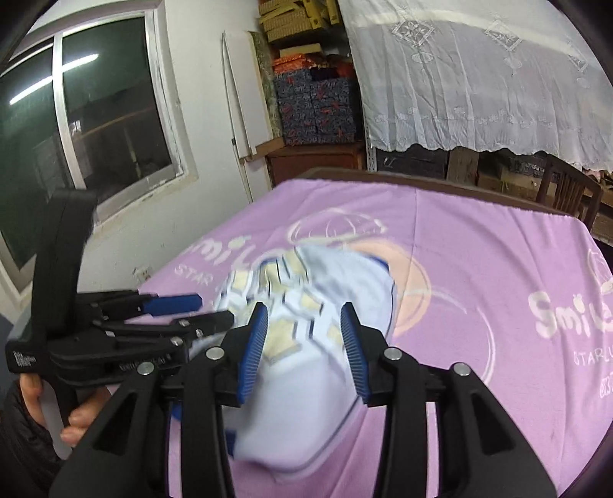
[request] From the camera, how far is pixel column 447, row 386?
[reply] roughly 6.1 centimetres
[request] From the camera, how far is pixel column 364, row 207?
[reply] roughly 46.9 centimetres
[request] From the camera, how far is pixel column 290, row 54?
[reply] roughly 113.0 centimetres
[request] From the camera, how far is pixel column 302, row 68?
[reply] roughly 115.9 centimetres
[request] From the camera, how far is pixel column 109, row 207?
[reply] roughly 86.0 centimetres
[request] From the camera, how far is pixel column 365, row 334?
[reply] roughly 9.3 centimetres
